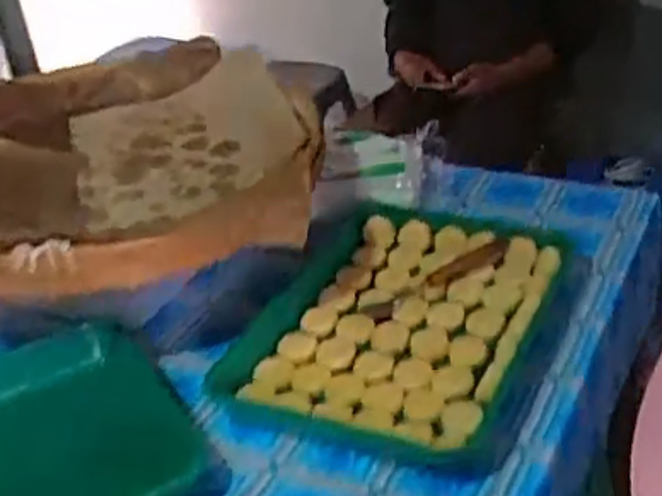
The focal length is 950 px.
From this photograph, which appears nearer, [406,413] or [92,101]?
[406,413]

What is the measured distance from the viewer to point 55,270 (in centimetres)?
87.9

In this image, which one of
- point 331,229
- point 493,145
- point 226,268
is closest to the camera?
point 226,268

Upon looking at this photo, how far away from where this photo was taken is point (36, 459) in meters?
0.965

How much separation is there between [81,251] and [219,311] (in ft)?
0.621

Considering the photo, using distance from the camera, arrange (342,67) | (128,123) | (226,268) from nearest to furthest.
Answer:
1. (226,268)
2. (128,123)
3. (342,67)

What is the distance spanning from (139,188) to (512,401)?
48.9cm

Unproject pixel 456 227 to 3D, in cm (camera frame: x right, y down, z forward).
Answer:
(14.2, -2.3, 106.7)

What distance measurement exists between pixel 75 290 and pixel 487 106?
0.672 m

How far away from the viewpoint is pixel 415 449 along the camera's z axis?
0.798 meters

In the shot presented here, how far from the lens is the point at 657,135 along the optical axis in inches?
59.44

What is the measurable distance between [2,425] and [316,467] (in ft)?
1.051

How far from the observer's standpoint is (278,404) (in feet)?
2.861

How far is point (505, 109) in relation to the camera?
53.28 inches

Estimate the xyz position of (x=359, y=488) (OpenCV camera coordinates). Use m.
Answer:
(0.024, 0.201, 0.797)

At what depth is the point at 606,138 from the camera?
1.482 m

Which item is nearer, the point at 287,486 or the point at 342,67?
the point at 287,486

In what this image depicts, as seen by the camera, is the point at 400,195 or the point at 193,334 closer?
the point at 193,334

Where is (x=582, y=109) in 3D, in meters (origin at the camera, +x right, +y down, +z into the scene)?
(0.379, -0.208, 1.405)

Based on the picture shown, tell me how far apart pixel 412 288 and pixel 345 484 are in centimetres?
26.0

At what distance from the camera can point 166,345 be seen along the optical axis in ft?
3.335

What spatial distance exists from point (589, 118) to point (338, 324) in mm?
675

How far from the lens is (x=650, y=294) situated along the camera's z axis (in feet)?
3.229
